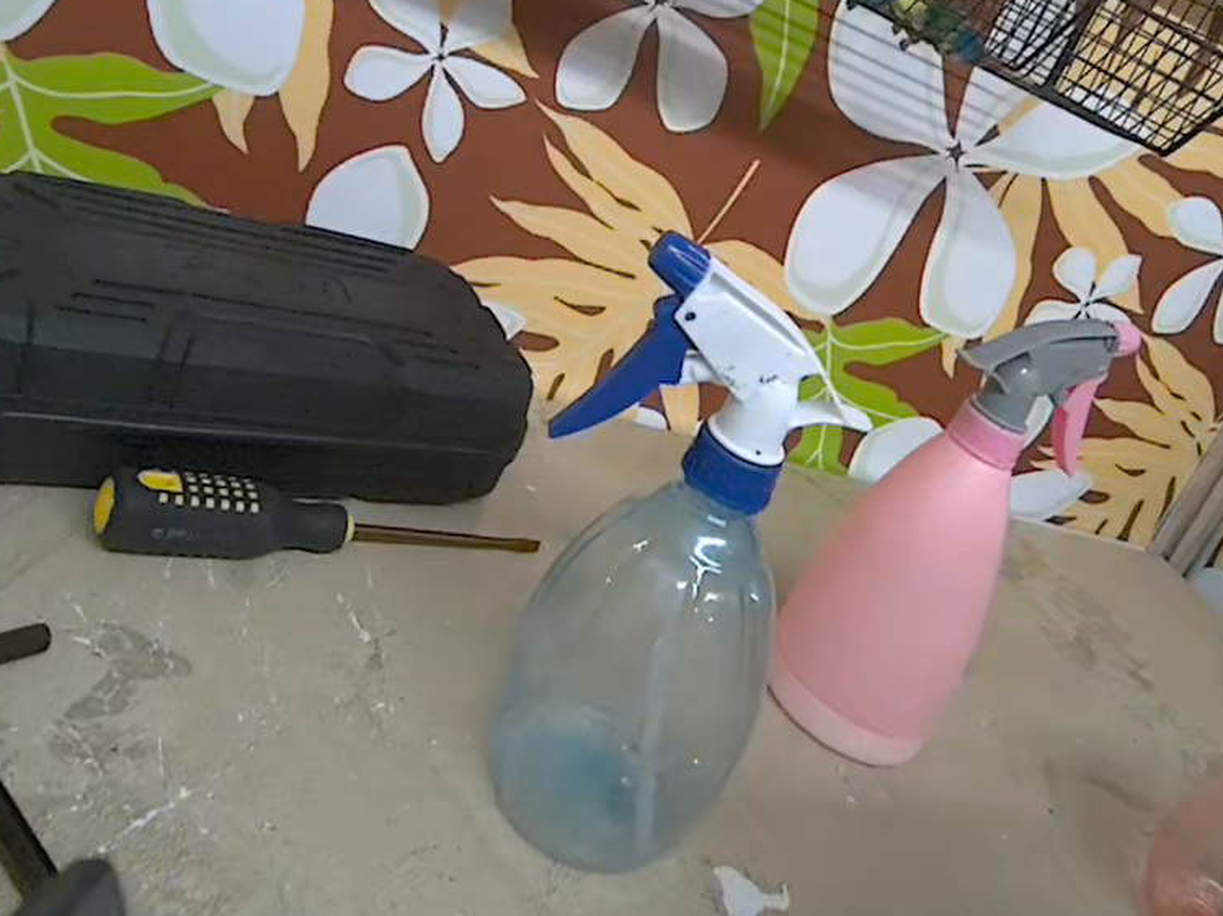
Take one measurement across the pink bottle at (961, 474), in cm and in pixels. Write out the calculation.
True size ≈ 19.6 cm
Edge pixels: (819, 741), (1043, 322)
Apparent size = √((1043 - 819)² + (741 - 322)²) = 475 px
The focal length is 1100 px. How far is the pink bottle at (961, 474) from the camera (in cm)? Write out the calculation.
Distance = focal length × true size / apparent size = 1100 × 19.6 / 475 = 45.4 cm
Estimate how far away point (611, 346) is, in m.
0.709
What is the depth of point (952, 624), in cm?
46.9
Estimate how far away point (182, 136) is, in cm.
57.7
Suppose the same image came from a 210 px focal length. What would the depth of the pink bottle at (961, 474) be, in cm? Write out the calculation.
Distance = focal length × true size / apparent size = 210 × 19.6 / 475 = 8.7 cm
